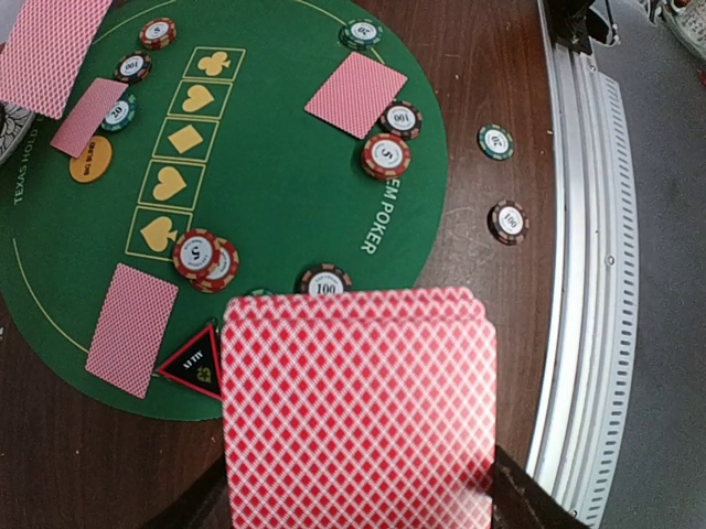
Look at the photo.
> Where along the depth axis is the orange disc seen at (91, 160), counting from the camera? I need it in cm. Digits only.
27.4
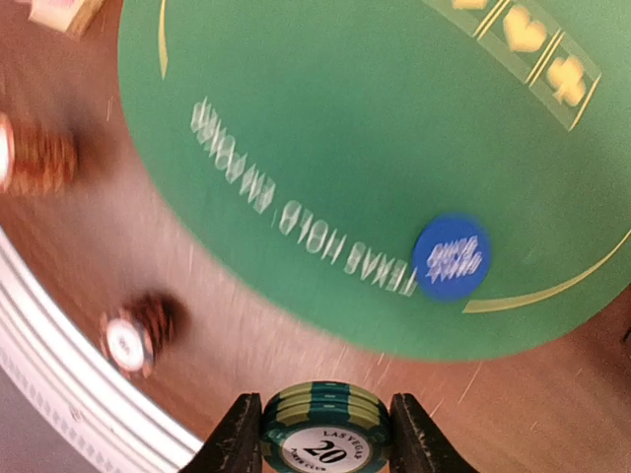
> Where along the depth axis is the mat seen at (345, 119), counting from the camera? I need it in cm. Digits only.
18.0
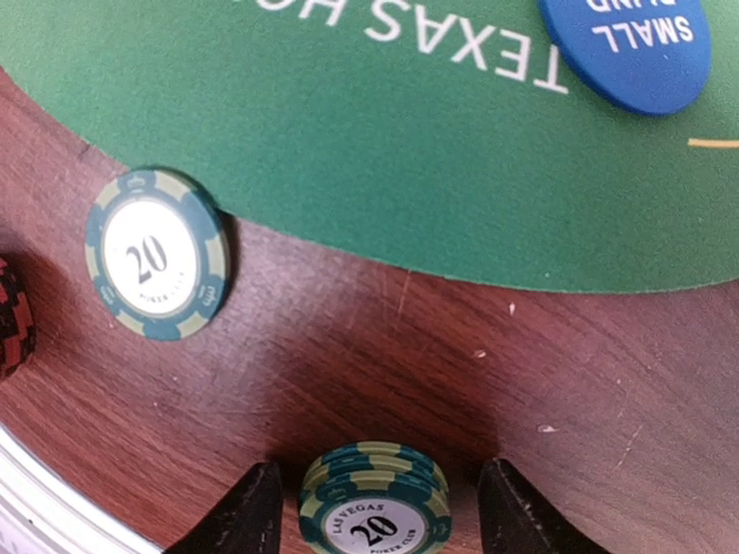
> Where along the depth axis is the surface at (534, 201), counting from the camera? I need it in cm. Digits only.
7.4
